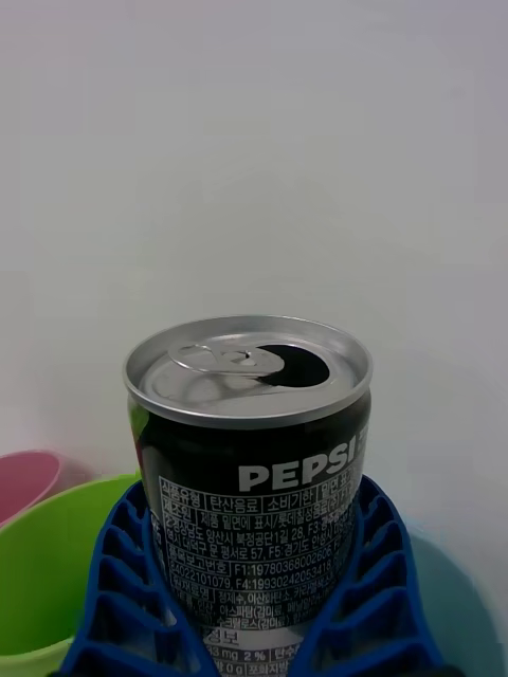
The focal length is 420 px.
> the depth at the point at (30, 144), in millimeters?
341mm
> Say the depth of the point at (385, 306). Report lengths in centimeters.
23.9cm
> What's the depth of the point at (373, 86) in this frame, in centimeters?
21.1cm
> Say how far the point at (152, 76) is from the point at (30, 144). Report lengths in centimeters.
13.8cm
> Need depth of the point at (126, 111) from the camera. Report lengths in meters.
0.287m
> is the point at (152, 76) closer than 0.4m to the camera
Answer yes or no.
Yes
